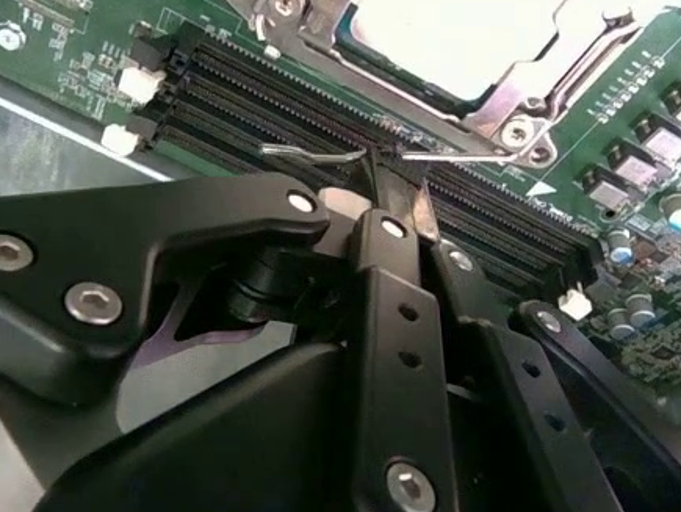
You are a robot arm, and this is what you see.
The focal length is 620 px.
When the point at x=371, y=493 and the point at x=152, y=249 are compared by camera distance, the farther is the point at x=152, y=249.
